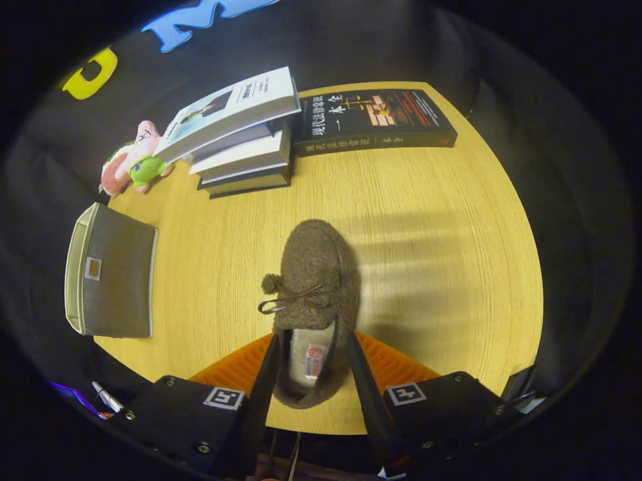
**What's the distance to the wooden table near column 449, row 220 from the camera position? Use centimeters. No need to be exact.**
25

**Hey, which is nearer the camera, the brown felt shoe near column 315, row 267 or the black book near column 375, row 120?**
brown felt shoe

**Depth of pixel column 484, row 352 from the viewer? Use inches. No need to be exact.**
7

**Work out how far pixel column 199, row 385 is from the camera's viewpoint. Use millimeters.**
62

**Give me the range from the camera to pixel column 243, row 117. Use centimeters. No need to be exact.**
24

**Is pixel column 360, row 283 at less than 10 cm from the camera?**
No.

